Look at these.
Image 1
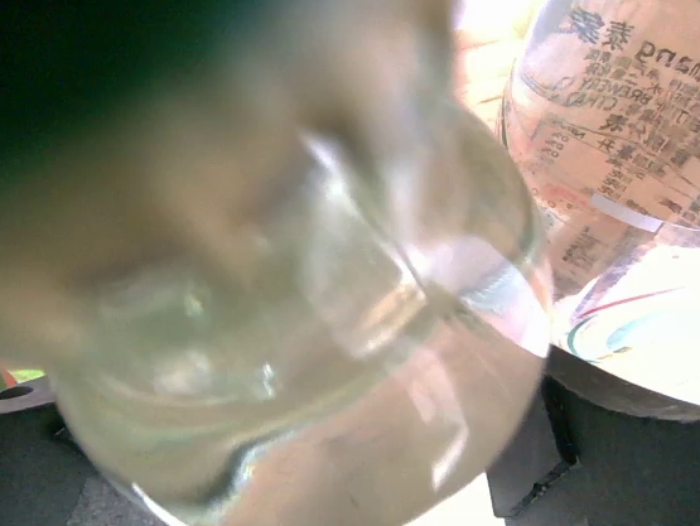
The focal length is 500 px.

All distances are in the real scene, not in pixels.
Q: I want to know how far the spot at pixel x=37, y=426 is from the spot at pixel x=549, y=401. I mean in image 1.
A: roughly 6.9cm
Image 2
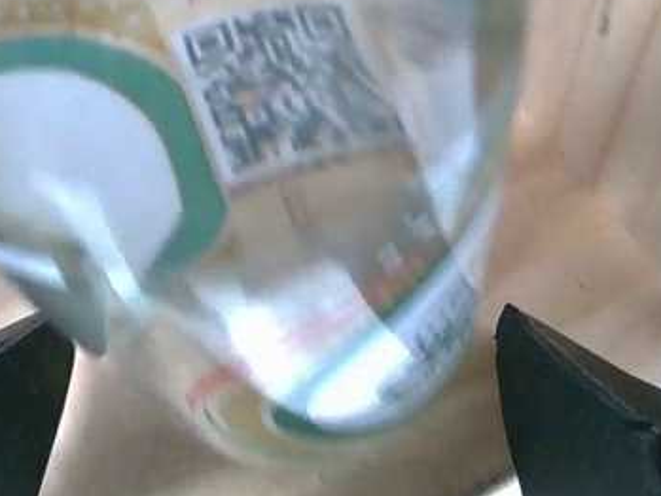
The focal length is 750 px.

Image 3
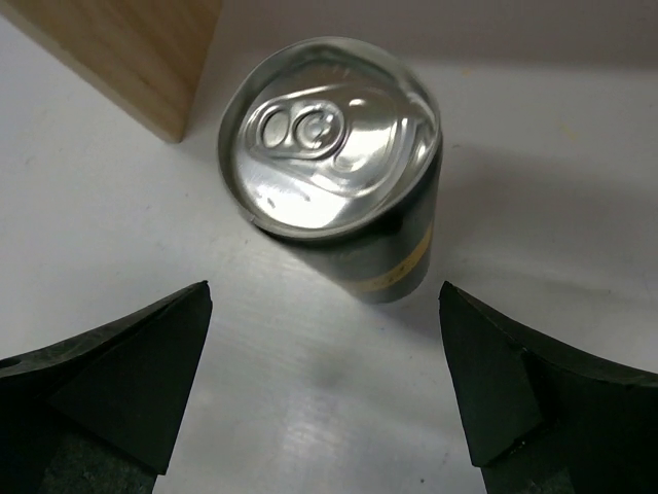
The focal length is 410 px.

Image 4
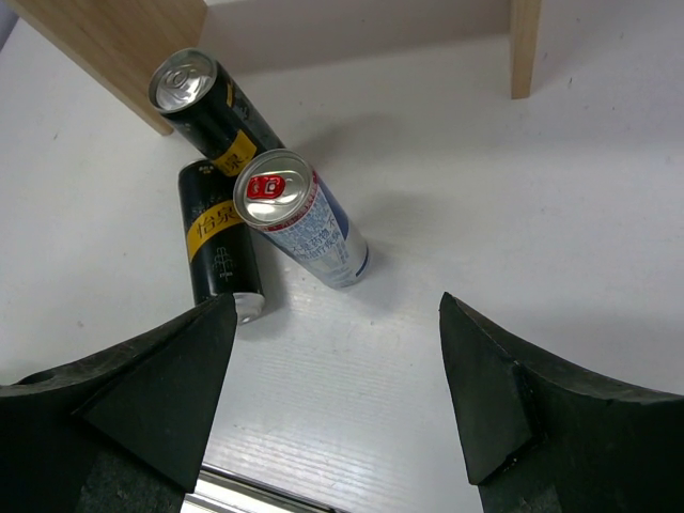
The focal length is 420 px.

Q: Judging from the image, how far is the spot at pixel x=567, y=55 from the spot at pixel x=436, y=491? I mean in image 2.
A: roughly 9.0cm
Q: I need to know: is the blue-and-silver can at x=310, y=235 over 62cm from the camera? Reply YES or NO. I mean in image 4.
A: NO
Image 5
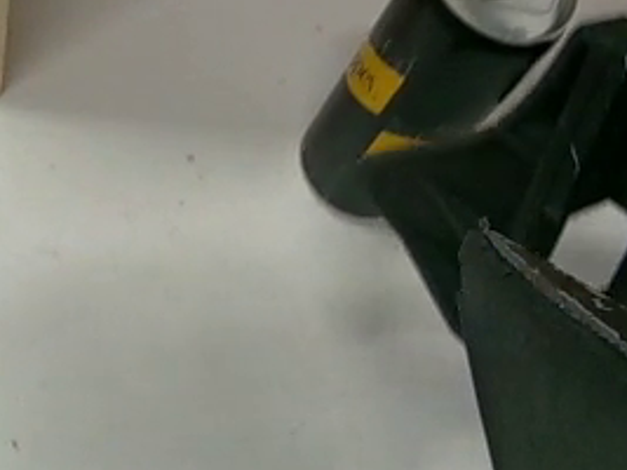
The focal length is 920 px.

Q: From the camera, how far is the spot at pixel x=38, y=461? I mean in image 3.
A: roughly 6.8cm
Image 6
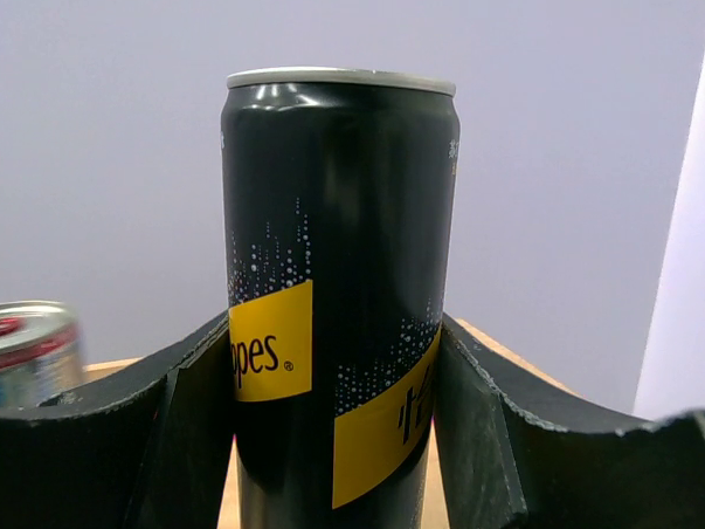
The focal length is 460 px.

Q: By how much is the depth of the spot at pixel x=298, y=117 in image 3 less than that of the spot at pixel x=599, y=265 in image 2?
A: 5.9cm
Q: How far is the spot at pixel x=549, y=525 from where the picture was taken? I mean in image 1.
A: roughly 7.5cm
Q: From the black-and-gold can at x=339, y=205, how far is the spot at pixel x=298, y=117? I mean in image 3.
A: roughly 2.4cm
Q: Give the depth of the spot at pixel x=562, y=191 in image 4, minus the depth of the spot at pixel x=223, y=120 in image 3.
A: 23.0cm
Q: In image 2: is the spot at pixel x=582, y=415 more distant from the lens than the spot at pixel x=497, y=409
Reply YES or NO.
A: NO
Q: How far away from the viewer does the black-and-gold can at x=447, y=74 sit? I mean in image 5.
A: roughly 31.4cm
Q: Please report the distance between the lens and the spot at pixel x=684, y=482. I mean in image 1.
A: roughly 4.5cm
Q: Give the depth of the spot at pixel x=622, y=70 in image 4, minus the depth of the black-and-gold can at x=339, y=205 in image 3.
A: 25.8cm
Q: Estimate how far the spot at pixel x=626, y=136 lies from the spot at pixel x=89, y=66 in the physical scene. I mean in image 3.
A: roughly 29.3cm
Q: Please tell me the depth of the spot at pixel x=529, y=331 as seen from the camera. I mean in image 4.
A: roughly 30.5cm
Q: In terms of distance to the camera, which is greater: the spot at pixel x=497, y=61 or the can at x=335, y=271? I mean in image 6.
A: the spot at pixel x=497, y=61
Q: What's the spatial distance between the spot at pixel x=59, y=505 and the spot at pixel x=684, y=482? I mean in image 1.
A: roughly 7.3cm
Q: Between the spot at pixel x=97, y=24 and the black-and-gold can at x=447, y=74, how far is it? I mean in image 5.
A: roughly 18.6cm
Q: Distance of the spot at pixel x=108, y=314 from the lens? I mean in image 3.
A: roughly 26.2cm
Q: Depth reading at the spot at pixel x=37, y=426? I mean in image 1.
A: roughly 5.9cm
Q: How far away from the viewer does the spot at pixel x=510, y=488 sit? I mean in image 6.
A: roughly 7.0cm
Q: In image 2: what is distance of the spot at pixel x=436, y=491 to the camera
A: roughly 14.0cm
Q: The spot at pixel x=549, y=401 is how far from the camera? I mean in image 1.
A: roughly 7.6cm
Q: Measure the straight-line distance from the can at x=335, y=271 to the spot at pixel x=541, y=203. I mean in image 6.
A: roughly 55.8cm
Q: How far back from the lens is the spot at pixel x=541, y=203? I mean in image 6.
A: roughly 59.0cm
